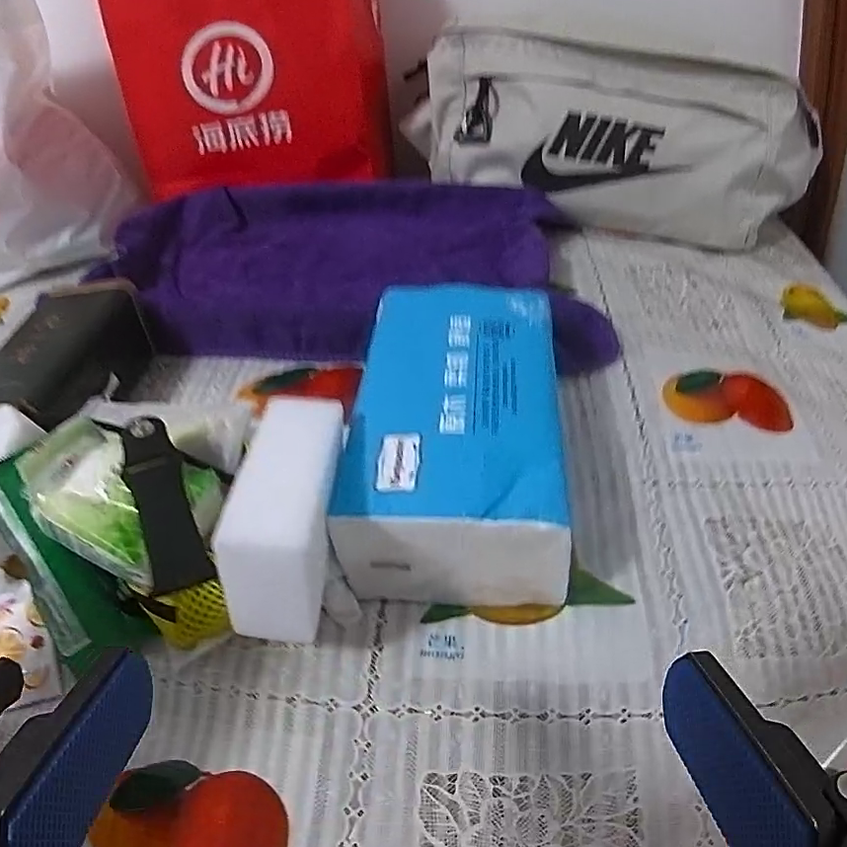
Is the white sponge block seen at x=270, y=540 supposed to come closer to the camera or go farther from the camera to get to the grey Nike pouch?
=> Farther
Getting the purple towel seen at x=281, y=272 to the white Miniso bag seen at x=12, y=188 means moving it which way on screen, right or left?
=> Left
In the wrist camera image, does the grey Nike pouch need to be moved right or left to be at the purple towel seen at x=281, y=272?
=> Left
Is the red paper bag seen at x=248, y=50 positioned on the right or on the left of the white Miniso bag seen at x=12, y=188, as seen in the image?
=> Right
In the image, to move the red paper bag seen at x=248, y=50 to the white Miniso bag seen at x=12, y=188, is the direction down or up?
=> Down
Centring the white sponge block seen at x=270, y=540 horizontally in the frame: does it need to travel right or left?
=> Right
